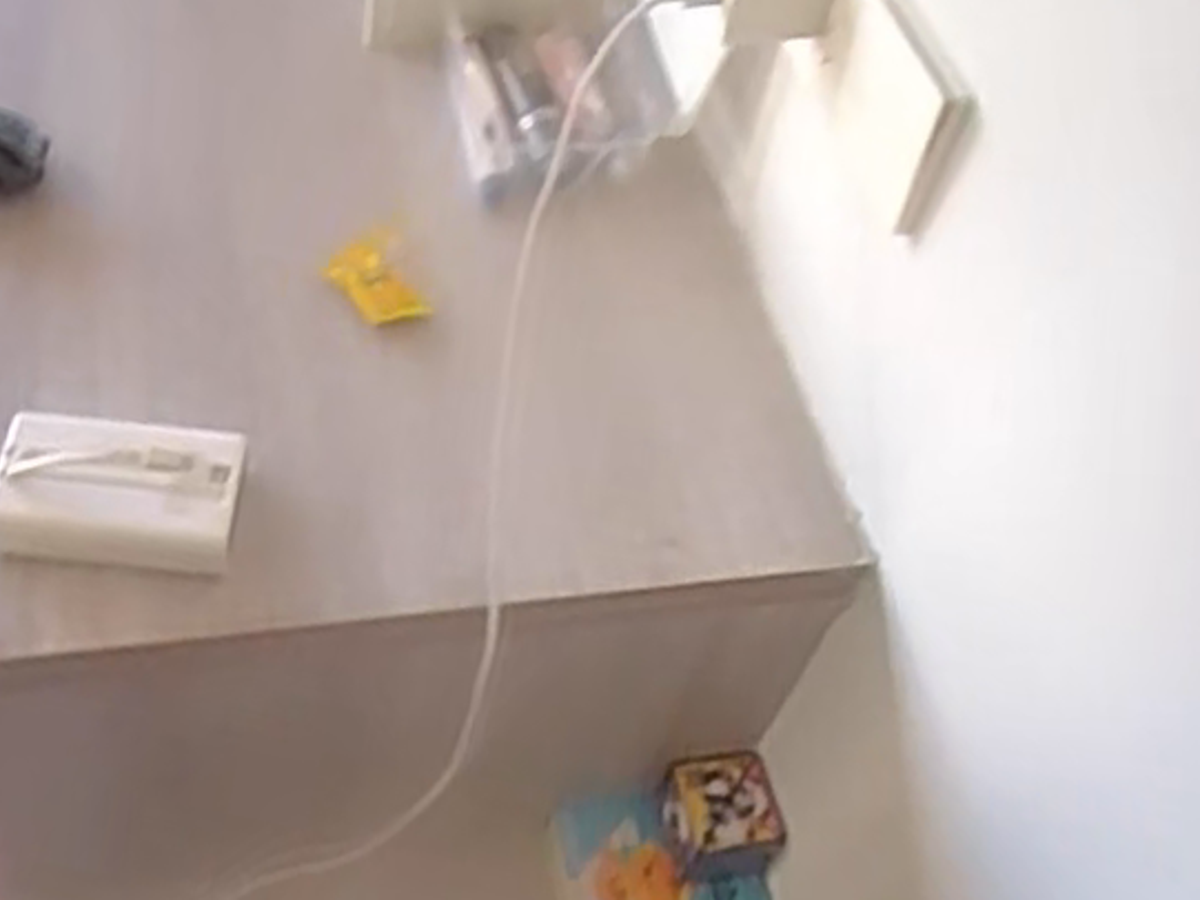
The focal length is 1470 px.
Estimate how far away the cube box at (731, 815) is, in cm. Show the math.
Edges: (723, 752), (723, 880)
Physical span ≈ 8.0 cm
Span in the image = 880 - 752 = 128 px
Distance from the camera = focal length · physical span / span in the image = 1470 · 8.0 / 128 = 91.9 cm
